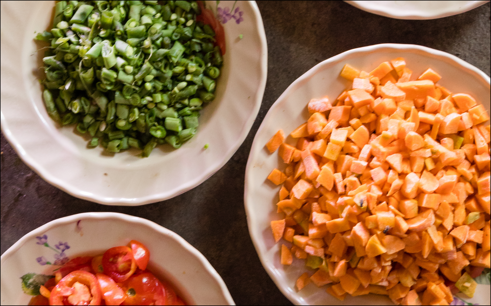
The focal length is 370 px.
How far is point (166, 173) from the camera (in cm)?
32.1
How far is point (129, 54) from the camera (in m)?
0.303
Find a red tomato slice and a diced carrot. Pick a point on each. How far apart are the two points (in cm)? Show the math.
Red tomato slice: pixel (119, 263), depth ≈ 30.8 cm
Diced carrot: pixel (417, 89), depth ≈ 31.3 cm
Difference in the image plane ≈ 29.1 cm
Depth difference = 31.3 − 30.8 = 0.5 cm
Straight-line distance = √(difference in the image plane² + depth difference²) = √(29.1² + 0.5²) = 29.1 cm
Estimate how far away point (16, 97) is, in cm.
30.7
